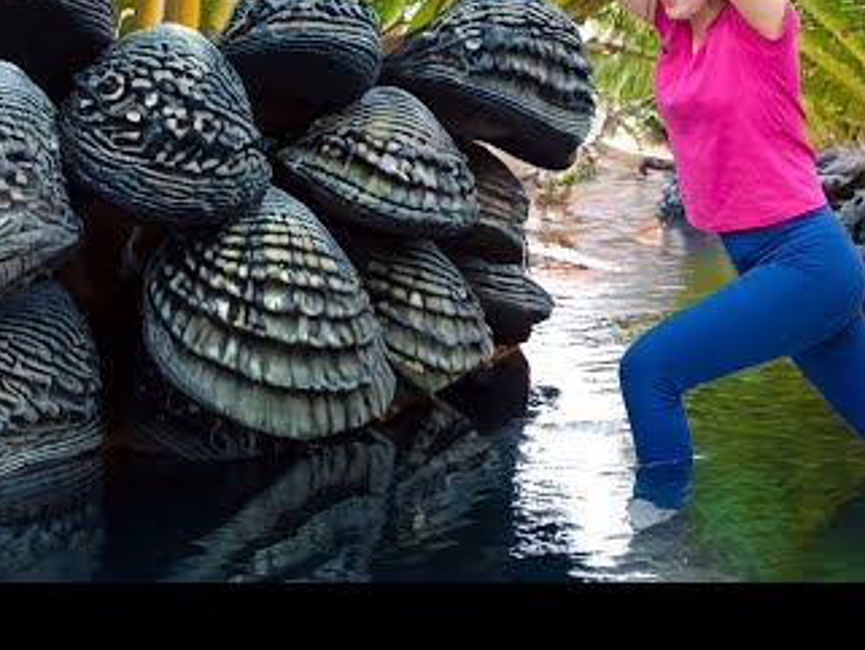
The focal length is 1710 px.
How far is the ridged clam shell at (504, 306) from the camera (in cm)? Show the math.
Edges: (472, 257), (516, 344)
Real size ≈ 23.0 cm
Size in pixels = √((516 − 472)² + (344 − 257)²) = 97 px
Distance = focal length × real size ÷ size in pixels = 1710 × 23.0 ÷ 97 = 405.5 cm
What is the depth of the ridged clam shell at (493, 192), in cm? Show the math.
Edges: (487, 146), (487, 261)
Real size ≈ 27.0 cm
Size in pixels = 261 − 146 = 115 px
Distance = focal length × real size ÷ size in pixels = 1710 × 27.0 ÷ 115 = 401.5 cm
